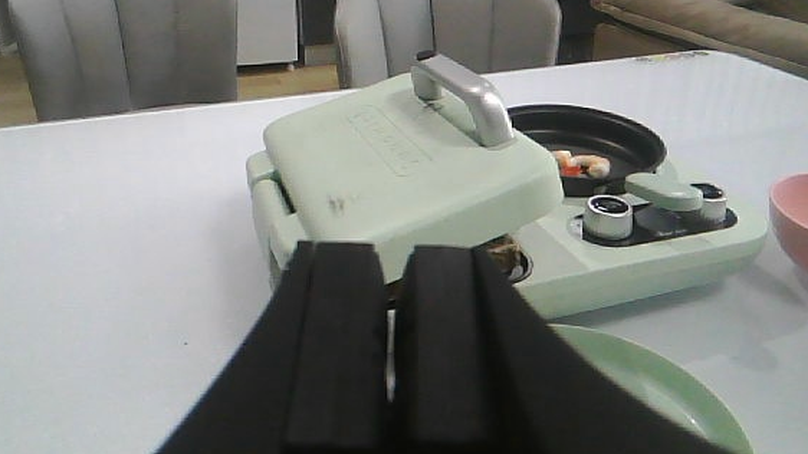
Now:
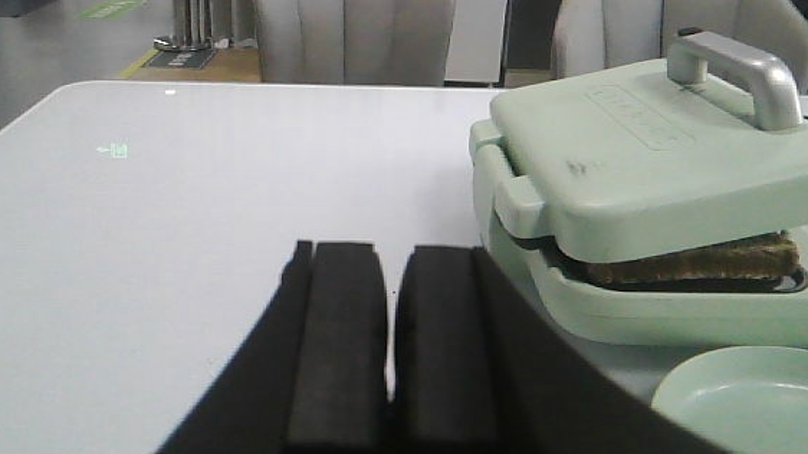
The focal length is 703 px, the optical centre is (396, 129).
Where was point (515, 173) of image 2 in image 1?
[288, 208]
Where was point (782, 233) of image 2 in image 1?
[506, 235]
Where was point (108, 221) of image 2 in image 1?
out of view
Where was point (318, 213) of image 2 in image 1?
[102, 269]
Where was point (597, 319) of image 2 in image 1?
hidden
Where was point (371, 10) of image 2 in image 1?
[148, 13]
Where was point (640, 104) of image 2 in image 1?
[391, 126]
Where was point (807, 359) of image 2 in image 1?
hidden
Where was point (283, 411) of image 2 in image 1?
on the gripper
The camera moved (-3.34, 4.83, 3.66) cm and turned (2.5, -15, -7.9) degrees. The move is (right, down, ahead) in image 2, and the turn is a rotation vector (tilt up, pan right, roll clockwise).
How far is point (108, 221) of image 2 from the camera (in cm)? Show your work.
Match in image 1: out of view, so can't triangulate
Estimated depth ≈ 54.9 cm
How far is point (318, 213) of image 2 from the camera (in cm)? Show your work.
Match in image 1: (102, 269)
Lens distortion: small
Corrected for the turn = (102, 269) rotated by (-2.5, 15, 7.9) degrees = (282, 263)
Parallax in y = 263 − 213 = 50 px
Pixels from centre = 263 − 129 = 134 px
Depth = (focal length × move down − pixels from centre × move ahead) ÷ parallax = (703 × 4.83 − 134 × 3.66) ÷ 50 = (3395.49 − 490.44) ÷ 50 = 2905.05 ÷ 50 = 58.1 cm
